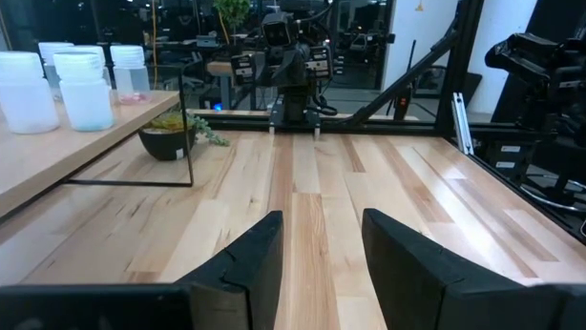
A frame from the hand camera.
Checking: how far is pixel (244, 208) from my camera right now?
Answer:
Pixel (244, 208) sits 43.7 cm from the camera.
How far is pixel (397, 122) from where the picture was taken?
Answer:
The distance from the camera to pixel (397, 122) is 80.1 cm.
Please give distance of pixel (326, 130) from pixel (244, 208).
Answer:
The distance separating pixel (326, 130) and pixel (244, 208) is roughly 38.8 cm.
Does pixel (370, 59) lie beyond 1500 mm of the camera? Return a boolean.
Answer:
True
